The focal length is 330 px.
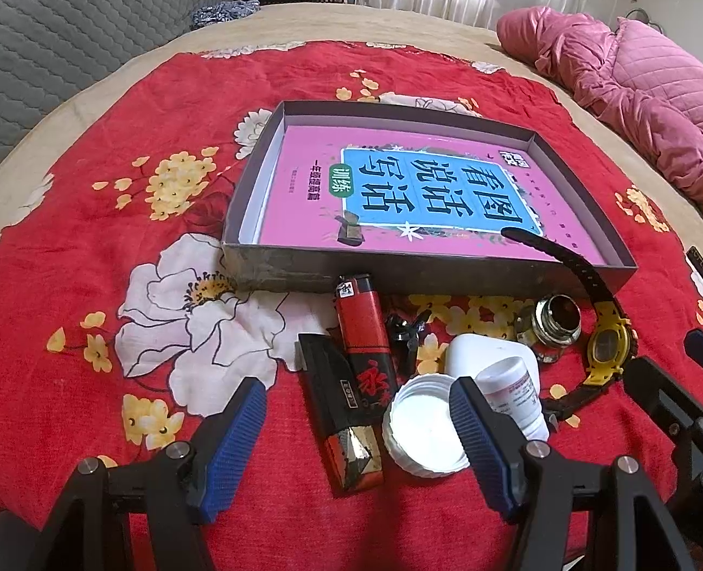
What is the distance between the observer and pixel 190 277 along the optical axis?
18.7 centimetres

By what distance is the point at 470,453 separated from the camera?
0.090m

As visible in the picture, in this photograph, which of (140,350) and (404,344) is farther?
(404,344)

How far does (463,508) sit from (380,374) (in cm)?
8.2

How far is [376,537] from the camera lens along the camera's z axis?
11.8 cm

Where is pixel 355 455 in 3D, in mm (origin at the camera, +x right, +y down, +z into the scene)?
(1, 73, 130)

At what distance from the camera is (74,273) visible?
0.593 feet

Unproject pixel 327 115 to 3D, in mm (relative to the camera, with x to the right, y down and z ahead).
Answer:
(-26, -182, 324)

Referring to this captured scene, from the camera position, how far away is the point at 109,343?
0.143m

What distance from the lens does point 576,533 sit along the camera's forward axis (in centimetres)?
11.0

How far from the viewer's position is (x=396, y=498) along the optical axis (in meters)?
0.131

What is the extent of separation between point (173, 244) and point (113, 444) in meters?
0.133

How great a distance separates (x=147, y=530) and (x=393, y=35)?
3.540 ft

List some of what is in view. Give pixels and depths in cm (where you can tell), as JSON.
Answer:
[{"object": "black case", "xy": [342, 416], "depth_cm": 14.2}, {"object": "red floral blanket", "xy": [65, 253]}, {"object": "shallow grey cardboard box", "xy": [266, 275], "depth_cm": 18.8}]

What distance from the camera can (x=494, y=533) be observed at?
0.385 feet

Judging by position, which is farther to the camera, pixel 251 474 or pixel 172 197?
pixel 172 197

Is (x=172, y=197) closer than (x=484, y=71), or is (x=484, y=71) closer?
(x=172, y=197)

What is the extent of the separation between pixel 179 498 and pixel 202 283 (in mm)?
150
